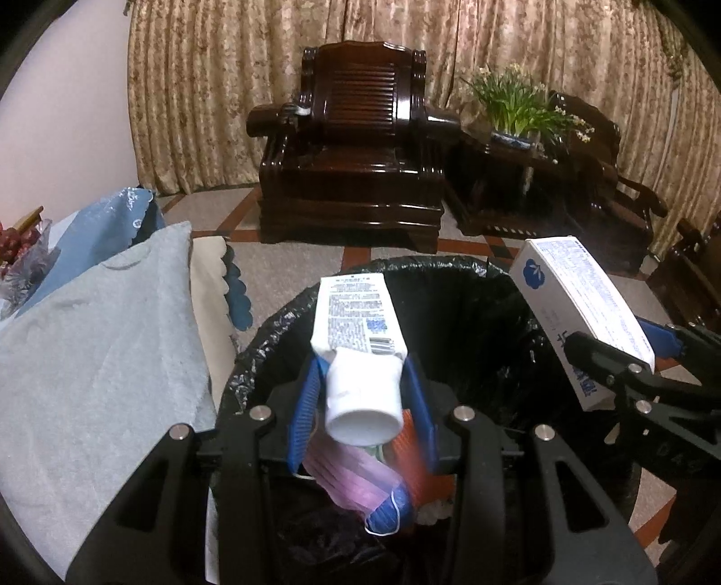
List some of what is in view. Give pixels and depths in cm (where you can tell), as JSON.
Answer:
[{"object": "white tube", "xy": [355, 324], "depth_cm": 13.7}, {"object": "orange wrapper", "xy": [415, 455]}, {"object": "trash bin", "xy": [473, 288], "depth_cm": 26.6}, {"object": "dark wooden armchair", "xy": [355, 149], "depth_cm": 130.6}, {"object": "potted plant", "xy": [517, 107], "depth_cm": 98.9}, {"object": "pink face mask", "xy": [355, 477]}]

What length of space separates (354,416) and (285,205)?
1.160 m

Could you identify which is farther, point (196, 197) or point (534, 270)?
point (196, 197)

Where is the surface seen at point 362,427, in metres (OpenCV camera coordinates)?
(0.000, 0.047, 0.091)

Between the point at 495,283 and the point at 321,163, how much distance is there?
1.017 m

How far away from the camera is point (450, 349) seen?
12.16 inches

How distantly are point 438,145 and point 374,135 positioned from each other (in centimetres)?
57.0

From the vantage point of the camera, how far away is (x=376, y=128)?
1351 mm

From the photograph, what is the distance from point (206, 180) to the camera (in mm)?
1782

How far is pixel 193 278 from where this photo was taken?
282 millimetres

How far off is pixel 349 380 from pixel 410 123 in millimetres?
1554

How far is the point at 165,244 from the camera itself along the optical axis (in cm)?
27.2

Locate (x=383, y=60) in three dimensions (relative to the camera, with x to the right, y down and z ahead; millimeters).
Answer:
(110, -1340, 1154)

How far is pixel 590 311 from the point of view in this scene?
0.110 metres

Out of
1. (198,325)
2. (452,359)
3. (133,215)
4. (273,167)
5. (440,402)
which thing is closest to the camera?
(440,402)

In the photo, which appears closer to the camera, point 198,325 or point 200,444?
point 200,444

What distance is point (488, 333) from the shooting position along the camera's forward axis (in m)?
0.279

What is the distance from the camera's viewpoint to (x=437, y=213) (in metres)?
1.100
